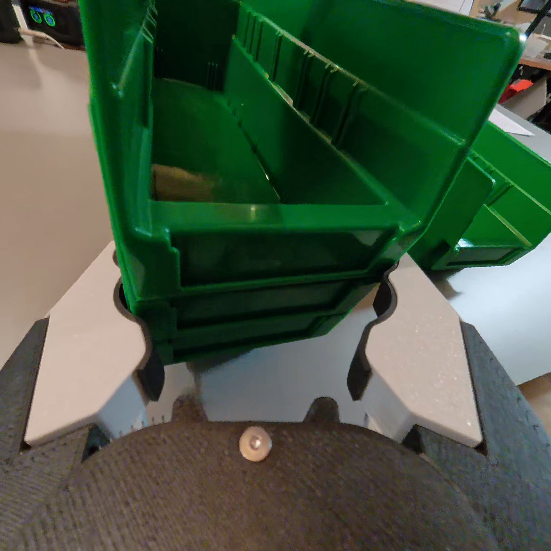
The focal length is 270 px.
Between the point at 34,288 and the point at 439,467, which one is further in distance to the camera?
the point at 34,288

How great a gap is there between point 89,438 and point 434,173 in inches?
4.65

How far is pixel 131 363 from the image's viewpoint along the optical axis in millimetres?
68

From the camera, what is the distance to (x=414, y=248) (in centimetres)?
25.0

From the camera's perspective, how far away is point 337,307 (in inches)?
4.88

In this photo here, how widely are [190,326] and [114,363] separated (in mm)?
36

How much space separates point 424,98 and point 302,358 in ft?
0.506

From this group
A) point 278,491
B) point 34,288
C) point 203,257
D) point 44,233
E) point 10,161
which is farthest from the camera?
point 10,161

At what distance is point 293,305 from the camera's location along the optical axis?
11.3 centimetres

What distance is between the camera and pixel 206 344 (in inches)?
4.73

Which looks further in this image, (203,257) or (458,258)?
(458,258)

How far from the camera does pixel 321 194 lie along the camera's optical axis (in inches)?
5.47

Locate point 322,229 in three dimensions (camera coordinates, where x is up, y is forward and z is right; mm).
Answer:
(14, 80, 14)

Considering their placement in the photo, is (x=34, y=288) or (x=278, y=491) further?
(x=34, y=288)

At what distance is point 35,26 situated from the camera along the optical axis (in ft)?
1.181

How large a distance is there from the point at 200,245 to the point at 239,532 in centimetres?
5.7

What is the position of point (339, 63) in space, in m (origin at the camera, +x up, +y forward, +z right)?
(0.096, 0.118, 0.029)

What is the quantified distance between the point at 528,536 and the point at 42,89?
486mm

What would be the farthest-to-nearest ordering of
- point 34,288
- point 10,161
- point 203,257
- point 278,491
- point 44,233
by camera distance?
point 10,161 → point 44,233 → point 34,288 → point 203,257 → point 278,491

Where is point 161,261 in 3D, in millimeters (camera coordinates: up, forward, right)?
(4, 69, -30)

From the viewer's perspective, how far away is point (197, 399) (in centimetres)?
15.5

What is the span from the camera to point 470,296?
0.266 meters

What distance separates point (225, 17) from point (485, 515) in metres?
0.341
